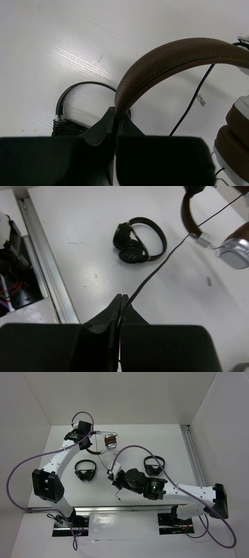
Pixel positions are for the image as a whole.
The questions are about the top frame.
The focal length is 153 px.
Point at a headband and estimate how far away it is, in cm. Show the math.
Location: (175, 54)
Endpoints: (116, 89), (234, 45)
Size in the image = √((234 - 116)² + (89 - 45)²) = 126 px
Physical size ≈ 8.3 cm
Distance = focal length · physical size / size in the image = 153 · 8.3 / 126 = 10.1 cm
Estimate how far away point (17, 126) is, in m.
0.324
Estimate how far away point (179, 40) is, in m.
0.105
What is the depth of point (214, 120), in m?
0.347
